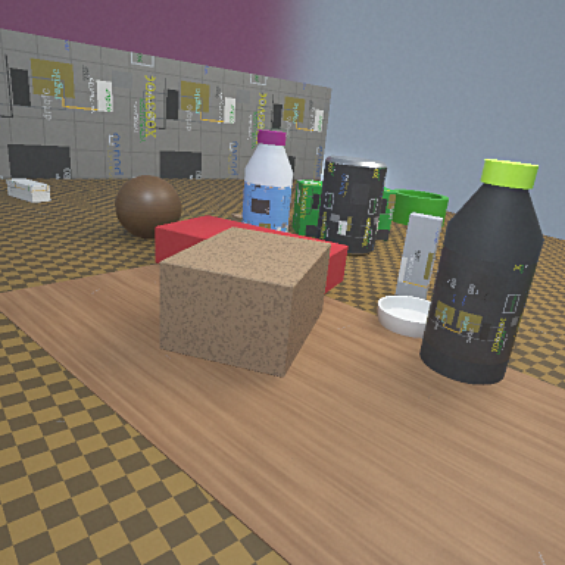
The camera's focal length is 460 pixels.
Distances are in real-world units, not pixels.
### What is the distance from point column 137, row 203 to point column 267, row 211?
5.4 inches.

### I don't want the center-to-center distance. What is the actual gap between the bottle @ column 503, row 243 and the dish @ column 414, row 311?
0.3 inches.

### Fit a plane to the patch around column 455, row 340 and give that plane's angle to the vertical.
0°.

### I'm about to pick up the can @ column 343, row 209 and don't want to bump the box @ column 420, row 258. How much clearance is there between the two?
4.4 inches.

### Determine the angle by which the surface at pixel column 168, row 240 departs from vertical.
0°.

